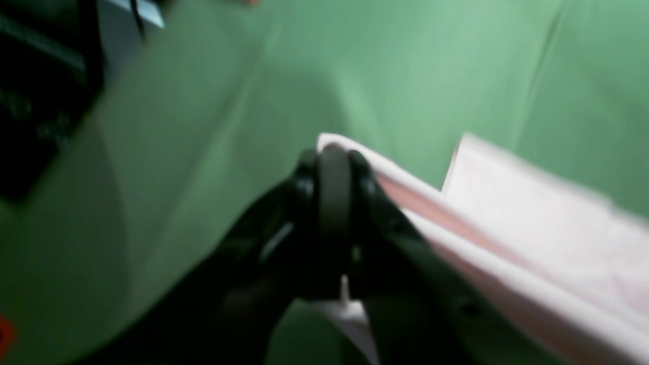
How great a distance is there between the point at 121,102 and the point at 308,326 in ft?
0.780

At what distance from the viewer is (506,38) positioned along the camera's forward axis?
13.74 inches

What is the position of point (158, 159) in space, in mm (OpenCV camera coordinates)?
(-134, -18, 286)

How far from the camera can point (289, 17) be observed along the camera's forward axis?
0.340 m

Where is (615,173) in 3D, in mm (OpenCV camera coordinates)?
(255, -8, 309)

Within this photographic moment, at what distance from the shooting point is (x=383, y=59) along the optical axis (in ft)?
1.089

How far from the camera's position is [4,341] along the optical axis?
237 millimetres

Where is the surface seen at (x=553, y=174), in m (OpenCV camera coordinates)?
(0.197, -0.007, 0.304)

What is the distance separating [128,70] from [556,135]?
38.1 centimetres

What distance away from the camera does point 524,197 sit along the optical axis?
0.972ft

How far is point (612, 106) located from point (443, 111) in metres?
0.164

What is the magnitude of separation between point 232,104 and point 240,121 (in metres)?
0.017

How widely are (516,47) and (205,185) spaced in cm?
31.6

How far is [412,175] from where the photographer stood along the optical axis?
0.962 ft

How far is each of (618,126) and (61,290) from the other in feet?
1.582

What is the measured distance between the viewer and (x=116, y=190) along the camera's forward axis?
0.904 ft

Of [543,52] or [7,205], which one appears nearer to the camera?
[7,205]

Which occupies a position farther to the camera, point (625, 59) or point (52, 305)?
point (625, 59)

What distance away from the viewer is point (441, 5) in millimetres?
357

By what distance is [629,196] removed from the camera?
302 millimetres

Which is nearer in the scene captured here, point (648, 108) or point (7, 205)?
point (7, 205)
